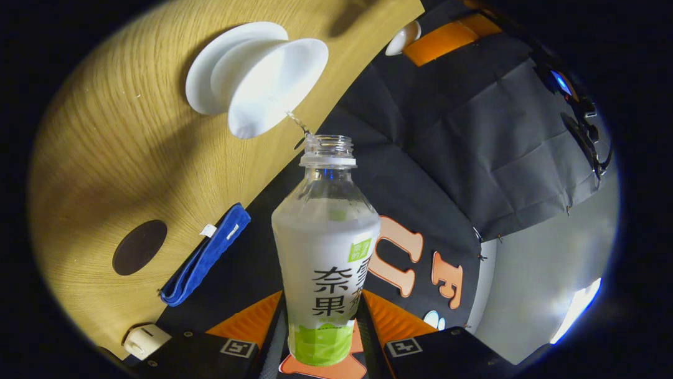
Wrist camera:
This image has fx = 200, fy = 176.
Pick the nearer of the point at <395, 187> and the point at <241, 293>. the point at <241, 293>
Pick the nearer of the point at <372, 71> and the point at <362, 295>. the point at <362, 295>
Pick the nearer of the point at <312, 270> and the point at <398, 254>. the point at <312, 270>
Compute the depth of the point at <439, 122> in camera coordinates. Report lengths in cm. around 74.2cm
